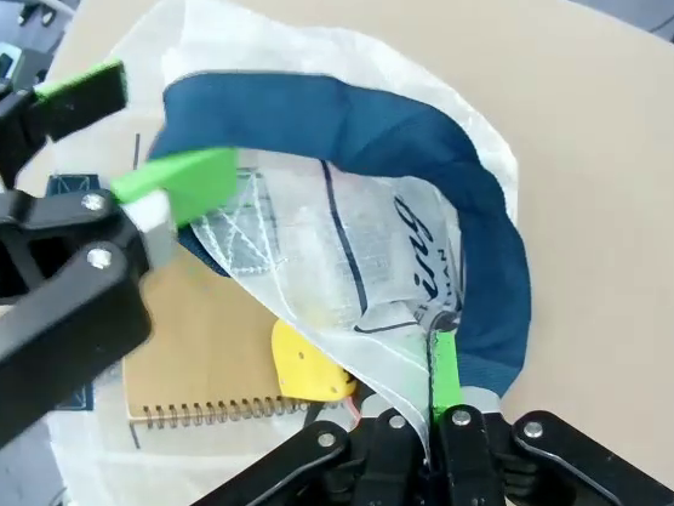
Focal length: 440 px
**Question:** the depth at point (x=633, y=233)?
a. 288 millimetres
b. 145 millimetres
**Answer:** a.

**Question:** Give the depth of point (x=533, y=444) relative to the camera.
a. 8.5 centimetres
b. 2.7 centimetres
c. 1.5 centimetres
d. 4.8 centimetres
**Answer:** a.

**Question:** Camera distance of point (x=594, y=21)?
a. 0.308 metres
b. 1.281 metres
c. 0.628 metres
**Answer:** a.

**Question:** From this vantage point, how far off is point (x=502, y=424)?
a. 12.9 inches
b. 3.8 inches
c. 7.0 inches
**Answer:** b.

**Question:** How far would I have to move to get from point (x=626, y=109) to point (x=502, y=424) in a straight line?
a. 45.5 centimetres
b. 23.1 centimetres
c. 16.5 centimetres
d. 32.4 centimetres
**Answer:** d.

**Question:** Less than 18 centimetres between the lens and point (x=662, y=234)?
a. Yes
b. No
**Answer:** b.

